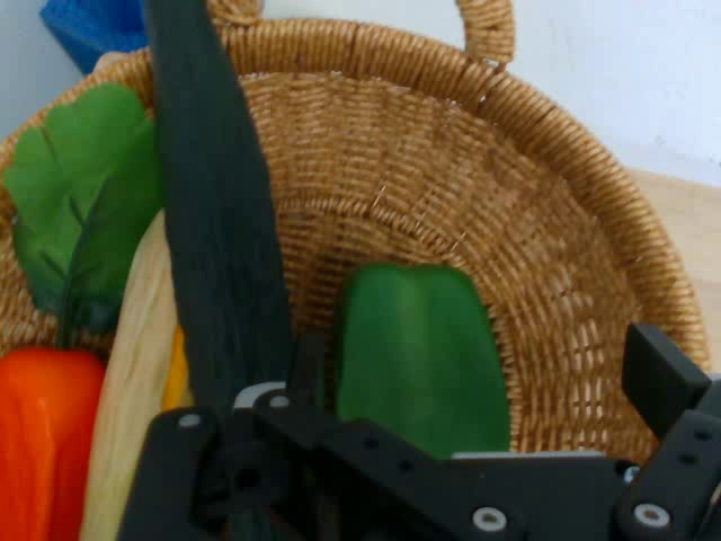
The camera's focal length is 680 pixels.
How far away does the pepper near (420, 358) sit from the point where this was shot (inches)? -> The pepper near (420, 358) sits about 8.7 inches away.
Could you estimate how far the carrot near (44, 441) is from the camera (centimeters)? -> 23.3 centimeters, roughly.
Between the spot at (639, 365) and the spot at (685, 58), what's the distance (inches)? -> Straight line: 8.9 inches.
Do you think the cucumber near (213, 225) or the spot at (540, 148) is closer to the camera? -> the cucumber near (213, 225)
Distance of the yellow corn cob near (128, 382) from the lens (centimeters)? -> Estimated at 23.1 centimeters.
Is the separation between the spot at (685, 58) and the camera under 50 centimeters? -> Yep
